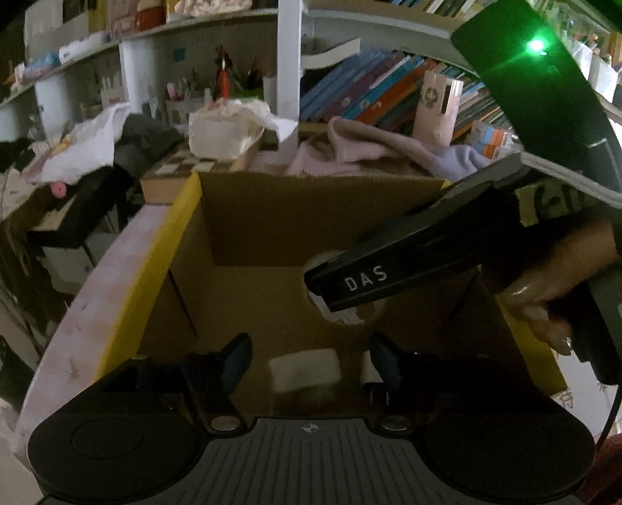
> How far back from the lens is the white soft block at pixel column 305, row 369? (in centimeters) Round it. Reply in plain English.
The distance from the camera to the white soft block at pixel column 305, row 369 is 24 cm.
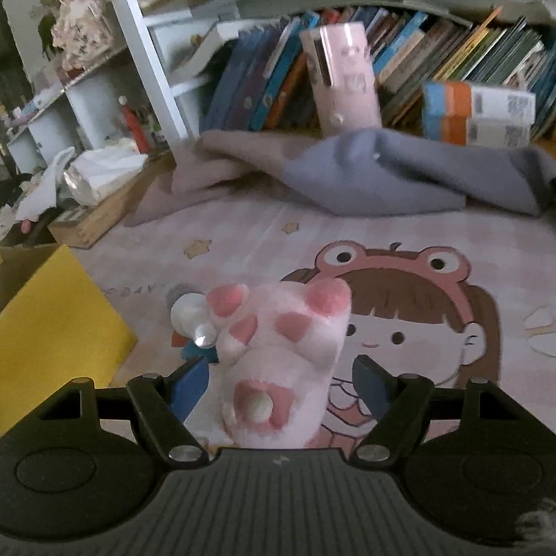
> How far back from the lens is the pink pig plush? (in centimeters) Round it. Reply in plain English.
The distance from the camera to the pink pig plush is 16 cm.
